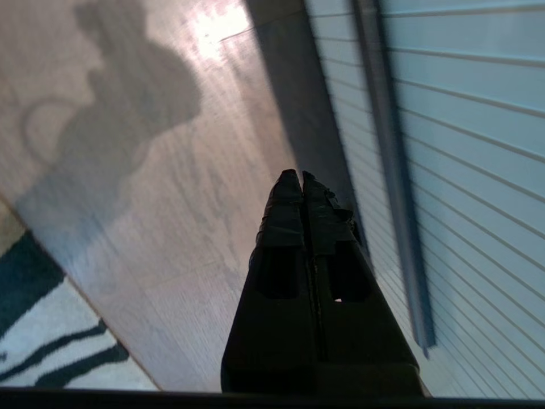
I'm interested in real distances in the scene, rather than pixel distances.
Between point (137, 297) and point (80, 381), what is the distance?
0.208 metres

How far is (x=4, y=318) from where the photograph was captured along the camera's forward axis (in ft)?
1.844

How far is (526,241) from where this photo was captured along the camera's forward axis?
196 millimetres

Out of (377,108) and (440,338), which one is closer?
(377,108)

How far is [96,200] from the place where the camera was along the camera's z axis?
1.717ft

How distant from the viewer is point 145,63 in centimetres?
46.5

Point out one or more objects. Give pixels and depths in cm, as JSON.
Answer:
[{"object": "handle", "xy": [389, 158], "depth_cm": 28.9}]

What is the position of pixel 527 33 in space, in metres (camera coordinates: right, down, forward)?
(0.102, -0.068, 0.147)

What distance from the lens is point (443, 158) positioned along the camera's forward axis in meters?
0.241

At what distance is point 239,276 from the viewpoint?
636 millimetres

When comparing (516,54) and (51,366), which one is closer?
(516,54)

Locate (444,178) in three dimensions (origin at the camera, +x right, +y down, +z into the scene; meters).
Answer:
(0.116, -0.017, 0.248)

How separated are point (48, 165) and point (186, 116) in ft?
0.649

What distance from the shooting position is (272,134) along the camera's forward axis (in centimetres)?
54.2

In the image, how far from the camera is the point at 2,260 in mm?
524

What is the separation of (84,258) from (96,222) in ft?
0.213

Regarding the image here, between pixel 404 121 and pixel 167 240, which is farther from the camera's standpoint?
pixel 167 240

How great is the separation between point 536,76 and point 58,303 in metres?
0.652
